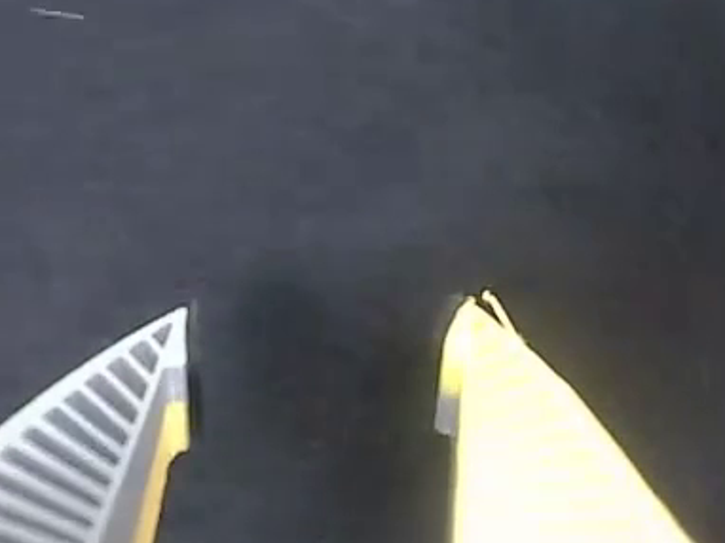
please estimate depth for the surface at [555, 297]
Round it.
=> About 15 centimeters.
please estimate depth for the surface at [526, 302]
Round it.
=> About 15 centimeters.
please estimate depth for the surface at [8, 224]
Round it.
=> About 13 centimeters.
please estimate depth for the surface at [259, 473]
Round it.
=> About 15 centimeters.
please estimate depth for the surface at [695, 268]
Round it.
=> About 16 centimeters.
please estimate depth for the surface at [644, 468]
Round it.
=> About 16 centimeters.
